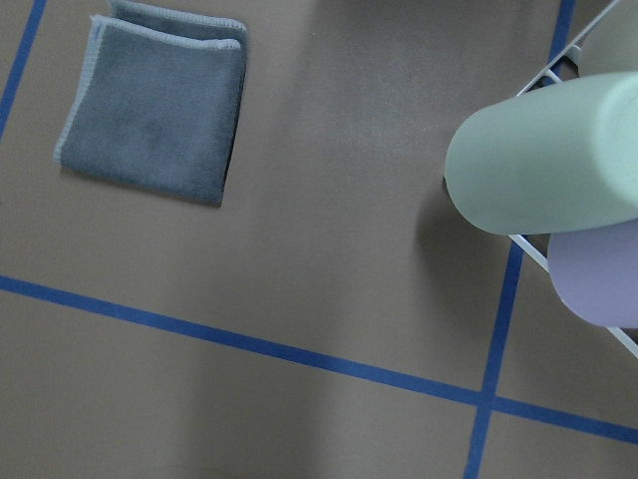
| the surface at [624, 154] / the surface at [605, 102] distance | 2.2 centimeters |
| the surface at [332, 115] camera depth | 34.2 centimeters |
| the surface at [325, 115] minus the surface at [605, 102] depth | 16.4 centimeters |
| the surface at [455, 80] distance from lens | 34.1 centimeters |
